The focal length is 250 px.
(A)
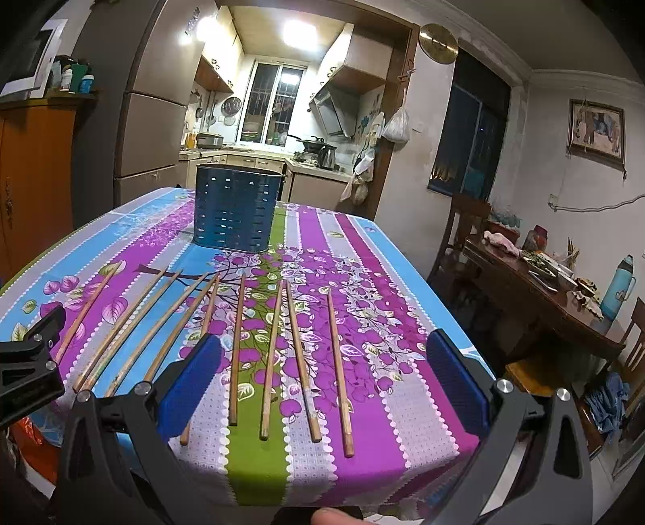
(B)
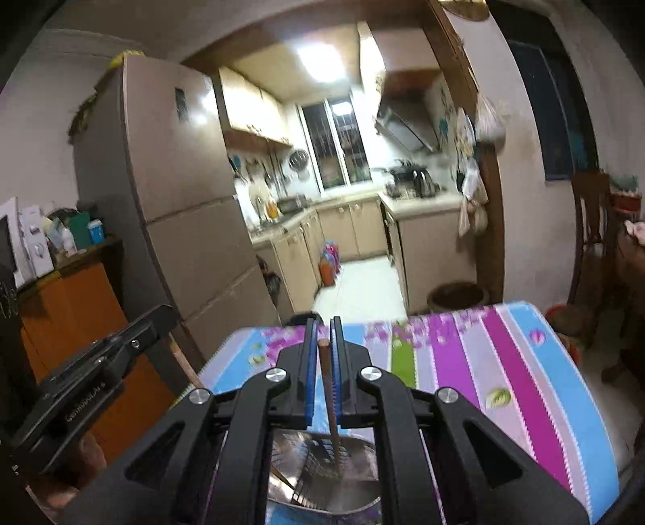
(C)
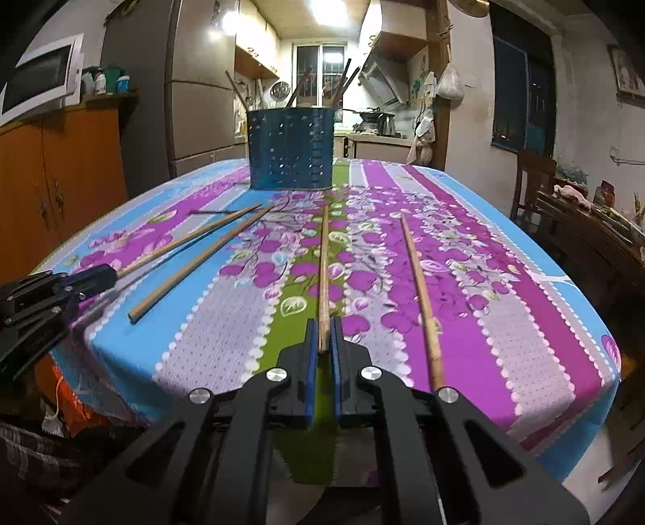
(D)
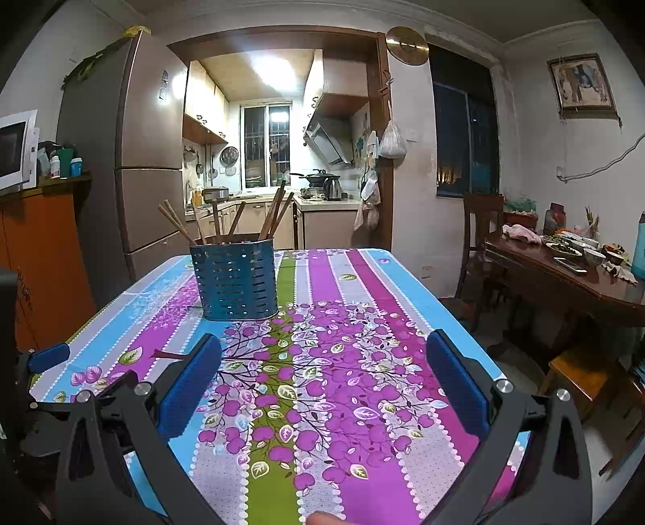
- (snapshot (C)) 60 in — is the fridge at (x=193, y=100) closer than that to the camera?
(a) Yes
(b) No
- a
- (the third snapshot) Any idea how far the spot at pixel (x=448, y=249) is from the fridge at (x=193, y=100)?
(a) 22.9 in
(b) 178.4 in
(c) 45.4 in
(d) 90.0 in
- c
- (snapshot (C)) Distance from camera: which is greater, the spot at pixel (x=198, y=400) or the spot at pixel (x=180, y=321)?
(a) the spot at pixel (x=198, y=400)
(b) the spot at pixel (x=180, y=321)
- b
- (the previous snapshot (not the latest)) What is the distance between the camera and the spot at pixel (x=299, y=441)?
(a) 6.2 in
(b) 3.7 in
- b
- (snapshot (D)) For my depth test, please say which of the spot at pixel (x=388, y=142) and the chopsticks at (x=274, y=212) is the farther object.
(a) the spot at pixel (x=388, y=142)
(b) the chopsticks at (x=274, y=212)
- a
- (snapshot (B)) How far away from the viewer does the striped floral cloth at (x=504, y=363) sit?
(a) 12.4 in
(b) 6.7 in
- a
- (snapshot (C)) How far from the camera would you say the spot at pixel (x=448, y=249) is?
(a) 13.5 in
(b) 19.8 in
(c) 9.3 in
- c
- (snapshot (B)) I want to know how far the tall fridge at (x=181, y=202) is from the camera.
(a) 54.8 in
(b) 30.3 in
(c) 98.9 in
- b
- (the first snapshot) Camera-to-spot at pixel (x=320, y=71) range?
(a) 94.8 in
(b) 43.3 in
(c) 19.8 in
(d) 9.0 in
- a
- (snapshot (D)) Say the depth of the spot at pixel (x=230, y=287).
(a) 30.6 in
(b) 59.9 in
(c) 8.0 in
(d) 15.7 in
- d
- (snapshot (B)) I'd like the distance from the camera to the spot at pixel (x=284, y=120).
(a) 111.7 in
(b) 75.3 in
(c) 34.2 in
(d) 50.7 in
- a
